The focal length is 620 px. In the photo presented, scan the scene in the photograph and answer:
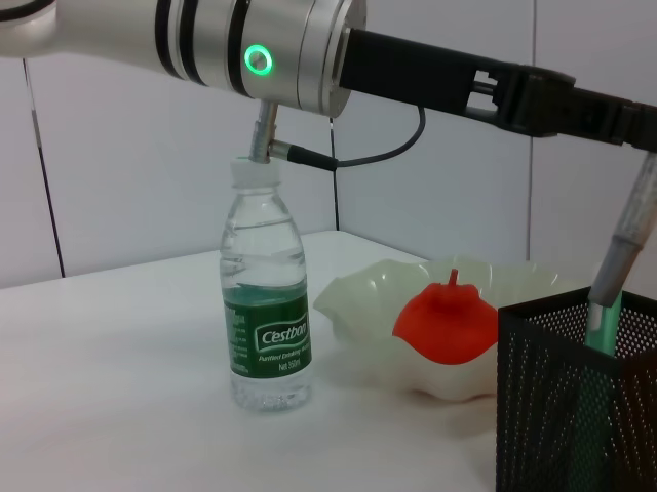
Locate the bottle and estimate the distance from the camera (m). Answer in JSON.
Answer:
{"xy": [264, 308], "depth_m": 0.414}

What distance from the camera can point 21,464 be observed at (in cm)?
39.3

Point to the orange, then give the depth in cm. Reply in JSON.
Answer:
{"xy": [446, 322], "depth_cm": 44.6}

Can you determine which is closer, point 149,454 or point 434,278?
point 149,454

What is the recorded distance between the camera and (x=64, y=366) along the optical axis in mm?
535

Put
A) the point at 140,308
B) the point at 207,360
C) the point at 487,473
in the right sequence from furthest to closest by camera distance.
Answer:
the point at 140,308 → the point at 207,360 → the point at 487,473

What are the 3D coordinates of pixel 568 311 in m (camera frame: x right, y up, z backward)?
(0.121, -0.033, -0.326)

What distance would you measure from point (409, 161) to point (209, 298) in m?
0.30

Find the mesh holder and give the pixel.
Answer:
[576, 400]

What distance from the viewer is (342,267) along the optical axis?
2.547ft

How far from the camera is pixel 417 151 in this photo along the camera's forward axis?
762 mm

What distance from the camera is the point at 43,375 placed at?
51.9 centimetres

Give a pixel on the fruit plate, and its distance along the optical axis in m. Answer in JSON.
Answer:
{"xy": [359, 308], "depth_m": 0.539}

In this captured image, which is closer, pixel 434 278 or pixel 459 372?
pixel 459 372

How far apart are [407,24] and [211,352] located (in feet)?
1.46

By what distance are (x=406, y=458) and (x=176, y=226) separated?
56.9 centimetres

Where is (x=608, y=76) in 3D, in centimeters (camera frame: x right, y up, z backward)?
(22.3, 14.0, -51.4)

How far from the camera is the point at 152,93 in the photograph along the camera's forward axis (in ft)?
2.63

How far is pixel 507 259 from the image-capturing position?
657mm

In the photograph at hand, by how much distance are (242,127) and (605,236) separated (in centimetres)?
51.1

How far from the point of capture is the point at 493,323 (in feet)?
1.46
